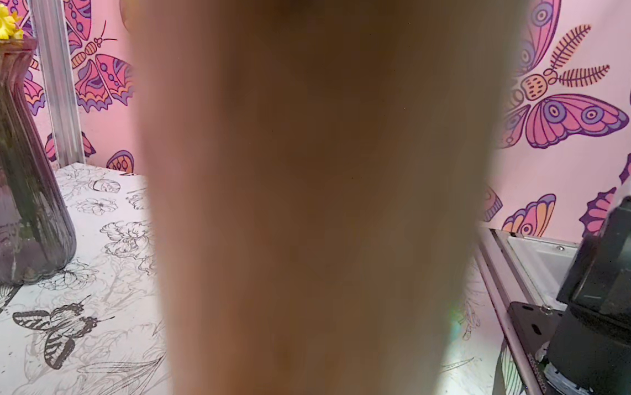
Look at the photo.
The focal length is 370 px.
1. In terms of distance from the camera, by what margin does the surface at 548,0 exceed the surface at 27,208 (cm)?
15.7 cm
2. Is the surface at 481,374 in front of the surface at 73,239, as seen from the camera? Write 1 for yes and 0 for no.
1
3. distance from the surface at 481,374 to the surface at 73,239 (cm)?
43.8 cm
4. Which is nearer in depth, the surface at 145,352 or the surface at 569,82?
the surface at 145,352
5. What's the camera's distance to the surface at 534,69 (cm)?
54.1 cm
